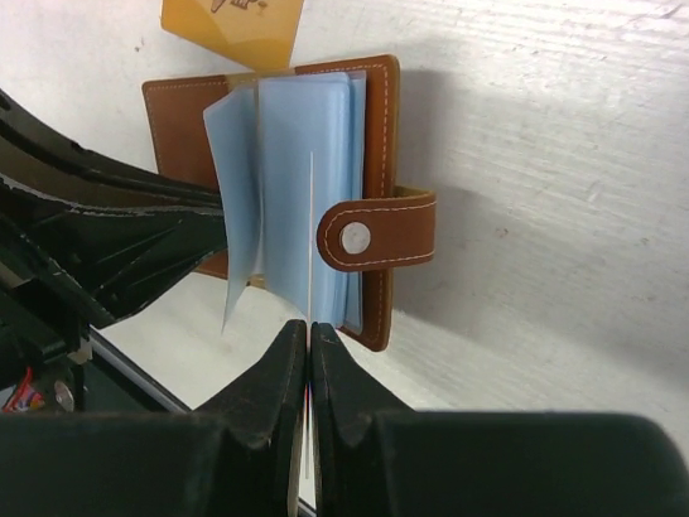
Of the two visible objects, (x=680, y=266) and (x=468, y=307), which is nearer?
(x=680, y=266)

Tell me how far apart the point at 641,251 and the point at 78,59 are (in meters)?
0.310

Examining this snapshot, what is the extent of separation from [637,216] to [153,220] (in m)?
0.176

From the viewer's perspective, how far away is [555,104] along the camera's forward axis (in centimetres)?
15.9

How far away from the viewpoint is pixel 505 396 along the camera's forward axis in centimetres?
19.4

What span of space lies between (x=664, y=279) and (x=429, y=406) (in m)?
0.103

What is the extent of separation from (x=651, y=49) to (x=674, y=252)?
0.058m

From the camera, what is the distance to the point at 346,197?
0.176 metres

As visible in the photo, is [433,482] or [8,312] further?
[8,312]

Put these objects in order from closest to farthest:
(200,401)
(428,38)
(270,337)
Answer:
(428,38)
(270,337)
(200,401)

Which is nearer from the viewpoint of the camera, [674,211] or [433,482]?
[433,482]

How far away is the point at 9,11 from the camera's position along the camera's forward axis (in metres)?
0.323

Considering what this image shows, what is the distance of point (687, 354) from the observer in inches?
6.15

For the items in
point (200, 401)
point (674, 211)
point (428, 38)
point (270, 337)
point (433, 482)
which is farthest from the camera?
point (200, 401)

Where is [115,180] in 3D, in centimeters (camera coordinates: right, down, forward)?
(-9.4, -3.2, 19.8)

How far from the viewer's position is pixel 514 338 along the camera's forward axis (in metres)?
0.186

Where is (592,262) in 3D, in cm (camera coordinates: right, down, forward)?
(8.0, 0.2, 16.5)

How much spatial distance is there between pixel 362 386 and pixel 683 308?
116 mm

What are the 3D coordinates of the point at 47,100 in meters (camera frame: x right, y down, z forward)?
(-0.201, -0.107, 0.325)

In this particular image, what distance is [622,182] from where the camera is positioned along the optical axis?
15.4 cm

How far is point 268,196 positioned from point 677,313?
15.1cm

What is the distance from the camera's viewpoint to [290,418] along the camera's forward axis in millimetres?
84

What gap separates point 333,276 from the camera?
0.185m
